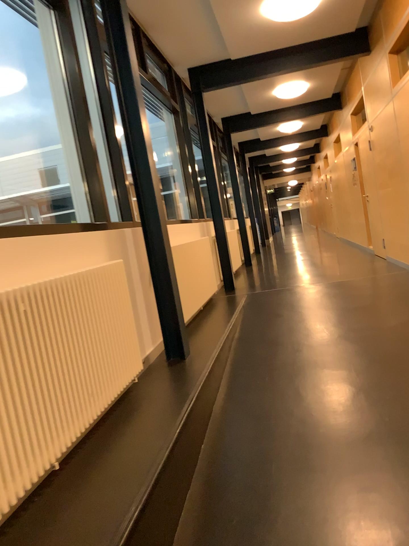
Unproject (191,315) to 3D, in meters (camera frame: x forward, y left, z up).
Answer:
(4.47, 0.12, -0.48)

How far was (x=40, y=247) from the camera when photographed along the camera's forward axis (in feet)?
7.27

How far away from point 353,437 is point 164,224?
1.99m

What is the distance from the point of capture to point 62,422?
6.48ft

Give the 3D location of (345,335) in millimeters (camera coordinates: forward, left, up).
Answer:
(3879, -1215, -581)

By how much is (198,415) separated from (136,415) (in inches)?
16.1

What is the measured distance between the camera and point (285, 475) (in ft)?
7.22

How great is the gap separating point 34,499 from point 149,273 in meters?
1.96

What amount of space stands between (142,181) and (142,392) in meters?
1.53

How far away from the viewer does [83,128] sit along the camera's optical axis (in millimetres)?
3197

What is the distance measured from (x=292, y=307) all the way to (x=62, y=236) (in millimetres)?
3129

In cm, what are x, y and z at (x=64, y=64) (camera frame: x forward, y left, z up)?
(304, 94, 137)

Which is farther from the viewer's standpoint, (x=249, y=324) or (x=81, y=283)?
(x=249, y=324)

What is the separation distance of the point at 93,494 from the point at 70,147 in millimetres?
2243

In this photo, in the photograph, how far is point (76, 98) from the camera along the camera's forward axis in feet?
10.3

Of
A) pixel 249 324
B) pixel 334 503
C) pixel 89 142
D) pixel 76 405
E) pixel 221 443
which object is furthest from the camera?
pixel 249 324

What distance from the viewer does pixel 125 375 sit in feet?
8.95

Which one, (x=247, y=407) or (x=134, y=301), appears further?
(x=134, y=301)

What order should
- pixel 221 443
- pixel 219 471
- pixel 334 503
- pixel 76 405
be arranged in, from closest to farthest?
pixel 334 503 → pixel 76 405 → pixel 219 471 → pixel 221 443

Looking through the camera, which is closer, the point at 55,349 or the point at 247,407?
the point at 55,349

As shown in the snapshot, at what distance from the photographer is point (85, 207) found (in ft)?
10.6

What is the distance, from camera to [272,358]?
12.1ft

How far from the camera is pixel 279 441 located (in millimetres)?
2498
